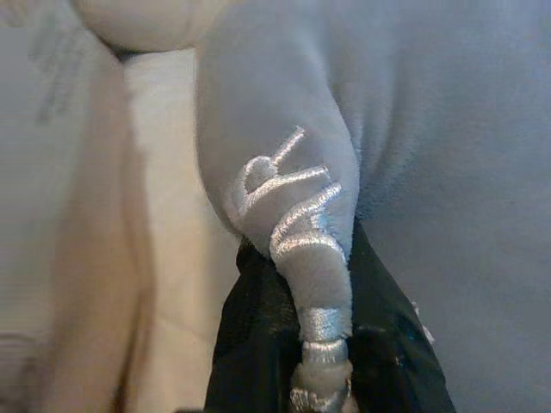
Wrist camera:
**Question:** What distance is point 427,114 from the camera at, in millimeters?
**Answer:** 109 mm.

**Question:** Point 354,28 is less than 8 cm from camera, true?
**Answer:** No.

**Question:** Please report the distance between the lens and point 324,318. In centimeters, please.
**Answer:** 5.8 cm.

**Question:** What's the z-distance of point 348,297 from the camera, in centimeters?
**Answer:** 6.0 cm.

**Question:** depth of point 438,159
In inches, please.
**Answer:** 4.2 in.

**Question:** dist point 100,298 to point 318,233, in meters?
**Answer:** 0.275 m.

